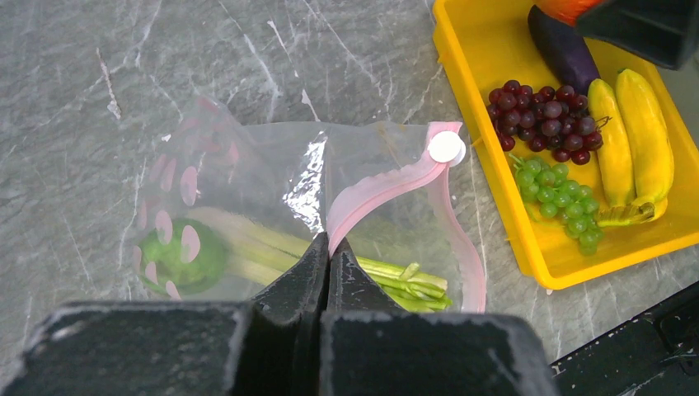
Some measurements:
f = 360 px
What's the depth to point column 433, row 110? 471 millimetres.
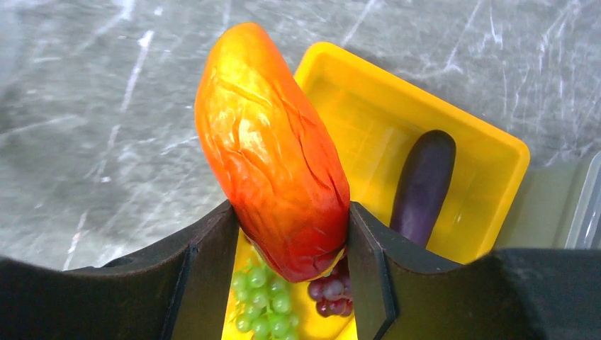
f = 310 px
What's the depth to point column 417, row 221? 314 millimetres.
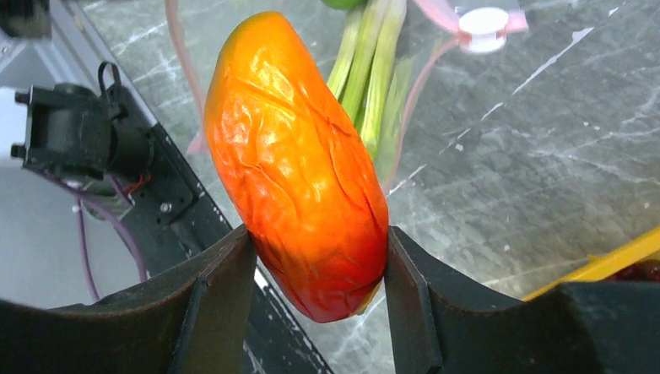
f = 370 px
What's the depth to point column 557, row 73? 364 millimetres.
